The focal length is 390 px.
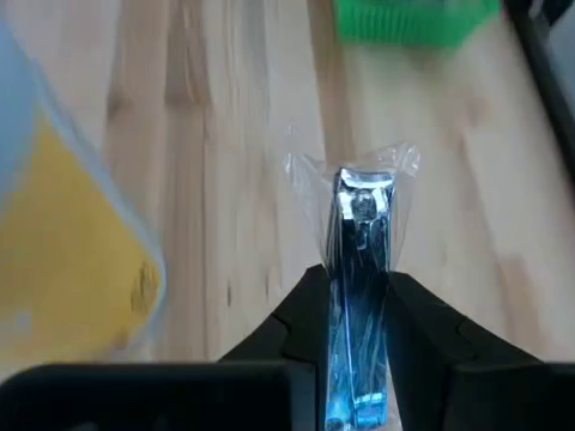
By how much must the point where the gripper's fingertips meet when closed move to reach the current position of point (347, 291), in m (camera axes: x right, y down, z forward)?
(-0.004, 0.001, -0.006)

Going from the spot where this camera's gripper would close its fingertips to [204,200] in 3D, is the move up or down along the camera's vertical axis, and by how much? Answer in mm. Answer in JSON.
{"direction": "up", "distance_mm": 30}

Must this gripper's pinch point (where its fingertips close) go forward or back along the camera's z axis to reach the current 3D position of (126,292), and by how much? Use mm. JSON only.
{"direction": "forward", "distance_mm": 102}

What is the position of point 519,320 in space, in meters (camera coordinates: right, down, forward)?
(0.180, 0.082, 0.285)

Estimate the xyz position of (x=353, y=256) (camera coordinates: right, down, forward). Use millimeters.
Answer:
(18, 11, 101)

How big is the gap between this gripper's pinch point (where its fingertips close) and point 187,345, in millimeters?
188

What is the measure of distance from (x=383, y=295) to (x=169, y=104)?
0.944 feet

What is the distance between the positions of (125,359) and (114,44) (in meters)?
0.262

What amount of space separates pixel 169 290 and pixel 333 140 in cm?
17.7

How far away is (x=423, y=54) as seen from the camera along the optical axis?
38.1 cm

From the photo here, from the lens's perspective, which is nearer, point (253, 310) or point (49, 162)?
point (49, 162)

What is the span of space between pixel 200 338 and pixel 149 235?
8.1cm

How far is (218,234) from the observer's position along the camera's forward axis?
29.2cm

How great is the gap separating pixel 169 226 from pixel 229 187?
0.175ft

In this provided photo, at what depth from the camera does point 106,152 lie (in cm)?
31.0

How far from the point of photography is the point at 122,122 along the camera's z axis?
0.321 metres

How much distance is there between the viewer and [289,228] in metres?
0.299

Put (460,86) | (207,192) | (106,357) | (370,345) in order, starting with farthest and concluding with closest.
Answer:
(460,86)
(207,192)
(106,357)
(370,345)

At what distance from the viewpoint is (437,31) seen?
358 mm

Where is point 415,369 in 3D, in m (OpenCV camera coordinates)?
(0.024, 0.029, 0.071)

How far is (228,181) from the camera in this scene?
0.309 metres

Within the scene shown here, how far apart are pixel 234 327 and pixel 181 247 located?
0.226 feet

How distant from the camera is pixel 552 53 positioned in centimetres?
38.0

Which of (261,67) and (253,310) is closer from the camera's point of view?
(253,310)

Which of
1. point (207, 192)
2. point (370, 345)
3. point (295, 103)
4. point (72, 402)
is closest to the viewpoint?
point (72, 402)

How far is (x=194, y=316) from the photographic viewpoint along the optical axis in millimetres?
268

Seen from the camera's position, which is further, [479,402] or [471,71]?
[471,71]
